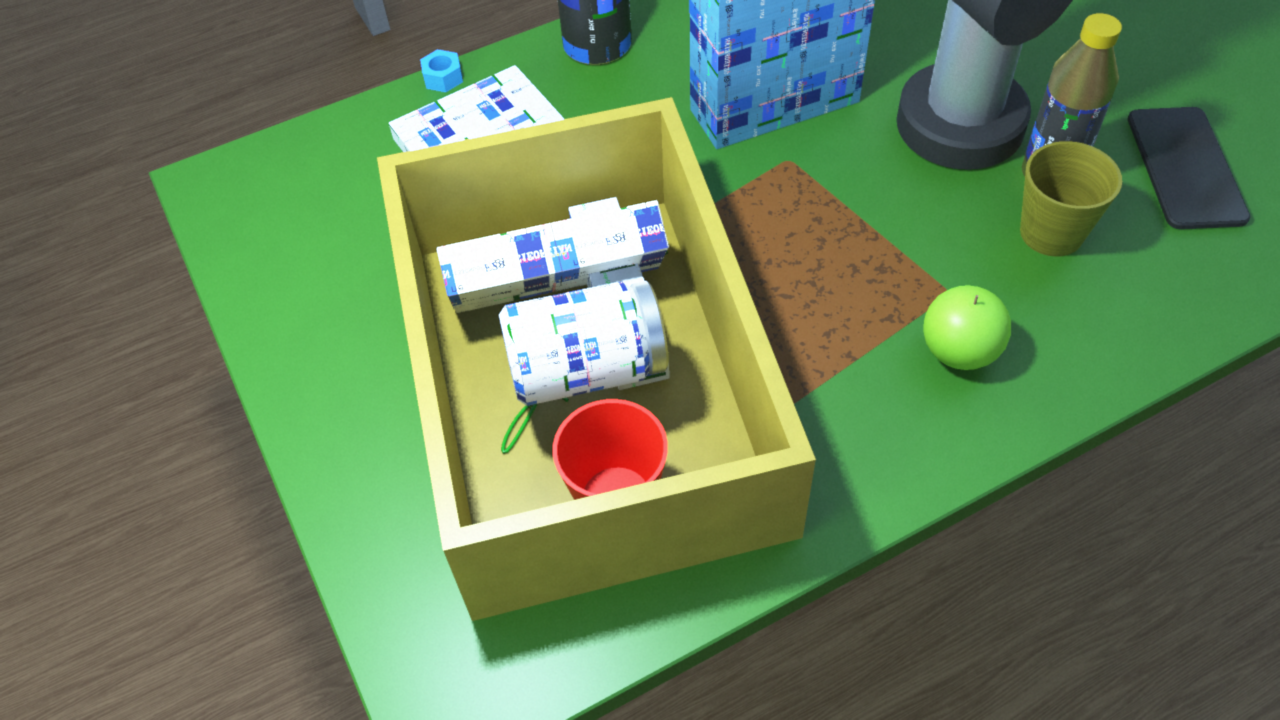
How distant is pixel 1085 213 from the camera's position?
98.0 cm

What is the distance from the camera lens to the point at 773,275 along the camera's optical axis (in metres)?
1.04

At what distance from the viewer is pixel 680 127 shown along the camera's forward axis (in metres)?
0.99

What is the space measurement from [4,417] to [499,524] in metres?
1.57

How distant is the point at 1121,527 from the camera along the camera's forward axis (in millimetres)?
1785

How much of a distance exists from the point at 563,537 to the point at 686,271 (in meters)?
0.34

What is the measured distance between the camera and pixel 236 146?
3.833 ft

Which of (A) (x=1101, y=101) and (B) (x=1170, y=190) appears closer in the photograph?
(A) (x=1101, y=101)

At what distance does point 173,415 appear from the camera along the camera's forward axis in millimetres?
1977

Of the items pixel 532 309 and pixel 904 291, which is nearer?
pixel 532 309

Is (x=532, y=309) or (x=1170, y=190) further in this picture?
(x=1170, y=190)

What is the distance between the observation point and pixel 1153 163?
1.09 m

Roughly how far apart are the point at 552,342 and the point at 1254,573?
1.36 m

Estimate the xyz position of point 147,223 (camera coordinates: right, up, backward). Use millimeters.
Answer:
(-957, 265, -2239)

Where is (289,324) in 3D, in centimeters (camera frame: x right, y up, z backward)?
(-31.4, 3.2, -103.3)

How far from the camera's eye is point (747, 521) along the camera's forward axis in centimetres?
84.5

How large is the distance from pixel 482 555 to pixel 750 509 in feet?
0.64

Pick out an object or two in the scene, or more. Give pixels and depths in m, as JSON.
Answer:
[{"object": "jar", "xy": [584, 341], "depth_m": 0.863}, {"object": "cup", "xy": [1069, 184], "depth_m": 1.046}]
